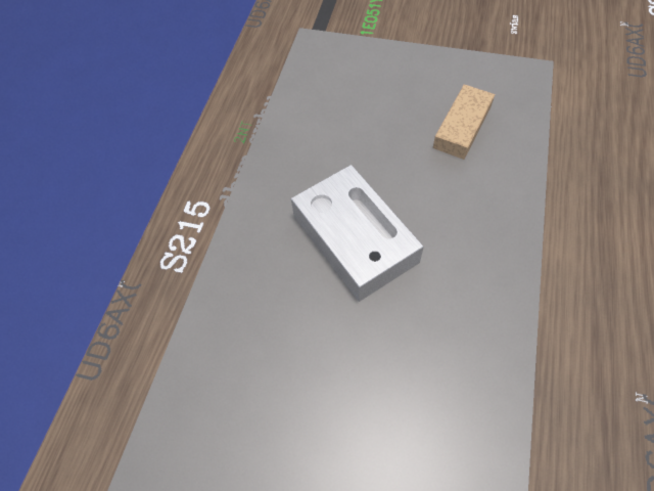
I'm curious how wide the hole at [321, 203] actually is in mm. 15 millimetres
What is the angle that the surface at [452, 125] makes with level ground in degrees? 0°
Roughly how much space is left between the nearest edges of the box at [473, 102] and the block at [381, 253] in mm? 72 millimetres
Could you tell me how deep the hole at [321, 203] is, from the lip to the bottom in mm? 4 millimetres
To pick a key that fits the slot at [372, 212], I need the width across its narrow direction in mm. 11 millimetres
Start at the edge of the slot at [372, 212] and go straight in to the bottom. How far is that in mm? 16 millimetres
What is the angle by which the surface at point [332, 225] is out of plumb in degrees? 90°
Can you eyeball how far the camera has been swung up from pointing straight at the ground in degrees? 30°
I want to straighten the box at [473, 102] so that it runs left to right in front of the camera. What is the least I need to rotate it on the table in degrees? 62°
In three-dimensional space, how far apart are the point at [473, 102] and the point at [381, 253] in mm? 160 millimetres
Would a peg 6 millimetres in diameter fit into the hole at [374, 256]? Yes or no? yes
